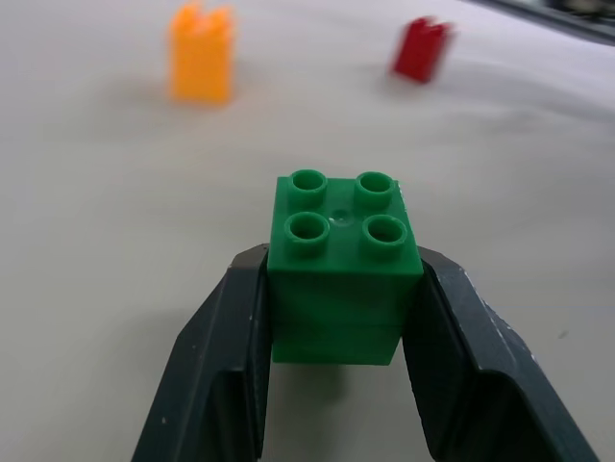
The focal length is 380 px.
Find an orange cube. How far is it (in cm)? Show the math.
Position in the image: (202, 38)
Edges: (171, 52), (231, 55)
Size in the image = sqrt((231 - 171)^2 + (55 - 52)^2) = 60 px
Physical size ≈ 3.0 cm
Depth = focal length * physical size / size in the image = 380 * 3.0 / 60 = 19.0 cm
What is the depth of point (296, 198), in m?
0.090
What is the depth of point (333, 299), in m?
0.080
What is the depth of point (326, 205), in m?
0.091
